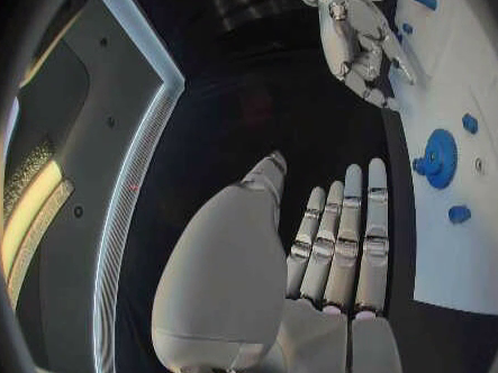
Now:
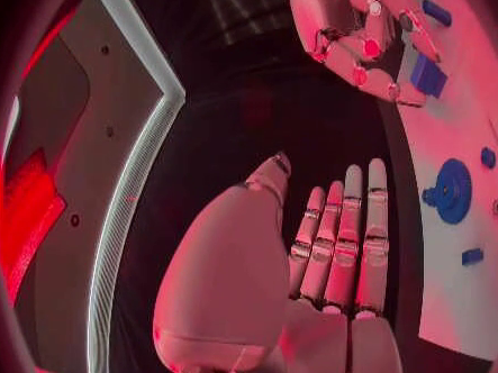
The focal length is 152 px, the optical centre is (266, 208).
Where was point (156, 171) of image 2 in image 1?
[158, 159]
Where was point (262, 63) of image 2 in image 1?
[262, 49]
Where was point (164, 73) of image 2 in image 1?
[163, 62]
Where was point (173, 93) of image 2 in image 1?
[173, 81]
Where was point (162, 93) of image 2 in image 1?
[162, 82]
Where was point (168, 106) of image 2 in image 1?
[167, 94]
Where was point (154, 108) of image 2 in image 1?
[154, 96]
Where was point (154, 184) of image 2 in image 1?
[156, 172]
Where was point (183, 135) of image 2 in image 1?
[184, 122]
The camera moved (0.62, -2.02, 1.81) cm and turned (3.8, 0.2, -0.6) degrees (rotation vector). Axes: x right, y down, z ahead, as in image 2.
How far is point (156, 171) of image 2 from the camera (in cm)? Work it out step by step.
Same point in image 1: (158, 159)
Lens distortion: too large to triangulate
Depth by eye ≈ 99.4 cm
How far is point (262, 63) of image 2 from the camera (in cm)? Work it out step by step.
Same point in image 1: (262, 49)
Lens distortion: small
Corrected for the turn = (262, 49) rotated by (-3.8, -0.2, 0.6) degrees = (263, 69)
Parallax in y = 69 - 63 = 6 px, too small to triangulate
Depth by eye ≈ 110.9 cm
